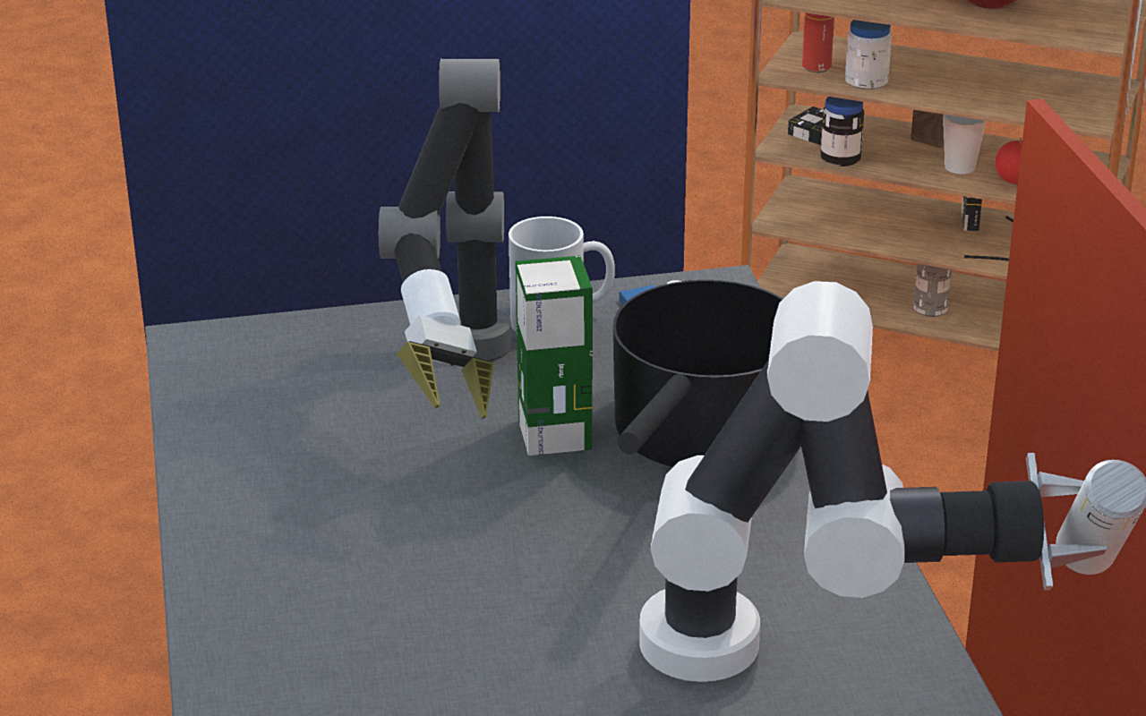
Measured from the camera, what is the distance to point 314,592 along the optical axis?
2.065 m

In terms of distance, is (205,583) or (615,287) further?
(615,287)

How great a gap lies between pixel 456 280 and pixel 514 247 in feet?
1.736

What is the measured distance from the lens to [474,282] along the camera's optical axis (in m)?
2.386

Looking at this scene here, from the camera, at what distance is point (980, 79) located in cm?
391.7

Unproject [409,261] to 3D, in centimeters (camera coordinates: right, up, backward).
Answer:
(-16.7, 9.8, -224.2)

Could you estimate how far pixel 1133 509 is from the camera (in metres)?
1.794

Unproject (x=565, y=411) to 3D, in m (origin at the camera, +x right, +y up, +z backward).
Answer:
(-0.008, -0.055, -2.243)

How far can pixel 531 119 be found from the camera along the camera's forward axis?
2.845 meters

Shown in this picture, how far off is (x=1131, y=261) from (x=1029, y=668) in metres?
0.657

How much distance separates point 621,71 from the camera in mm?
2836

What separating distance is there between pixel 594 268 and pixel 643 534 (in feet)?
2.907

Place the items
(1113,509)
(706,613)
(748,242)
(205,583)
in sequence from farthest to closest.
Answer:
(748,242) > (205,583) > (706,613) > (1113,509)

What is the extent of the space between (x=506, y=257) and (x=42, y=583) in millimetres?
996

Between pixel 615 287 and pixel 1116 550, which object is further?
pixel 615 287

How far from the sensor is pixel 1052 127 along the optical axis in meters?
2.525

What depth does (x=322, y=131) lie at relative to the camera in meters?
2.795
